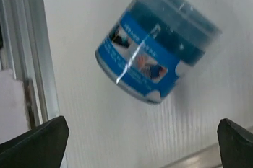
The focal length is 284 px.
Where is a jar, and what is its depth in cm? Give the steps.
Pixel: (157, 38)
Edges: (119, 87), (188, 3)
Apparent size = sqrt((188 - 119)^2 + (87 - 3)^2) = 109 px
Physical size: about 7.0 cm
Depth = focal length * physical size / apparent size = 284 * 7.0 / 109 = 18.2 cm
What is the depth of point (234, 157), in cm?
12.2
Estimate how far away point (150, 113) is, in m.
0.254
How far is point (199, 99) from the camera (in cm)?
23.7
